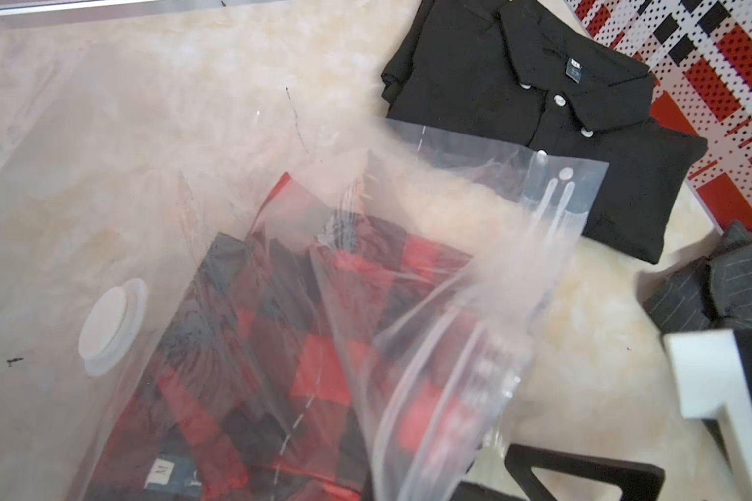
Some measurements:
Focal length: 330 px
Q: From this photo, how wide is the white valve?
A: 3.2 cm
